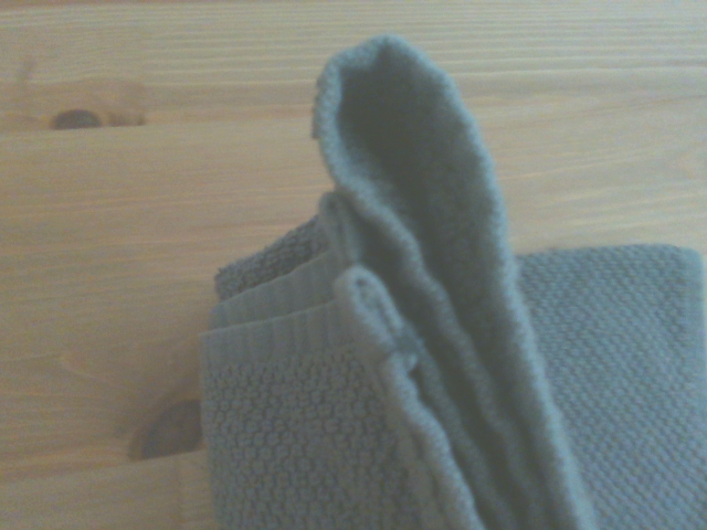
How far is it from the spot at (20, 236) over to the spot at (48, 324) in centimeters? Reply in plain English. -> I get 3.7 cm.
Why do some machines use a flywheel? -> A flywheel stores energy as it spins, which helps keep the machine's speed steady.
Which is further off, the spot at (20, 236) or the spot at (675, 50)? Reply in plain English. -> The farther one is the spot at (675, 50).
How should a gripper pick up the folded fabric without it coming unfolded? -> Grip all of its layers together and lift slowly, keeping it level.
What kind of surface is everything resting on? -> Light wood with visible knots.
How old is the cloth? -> Can't tell from the photo.
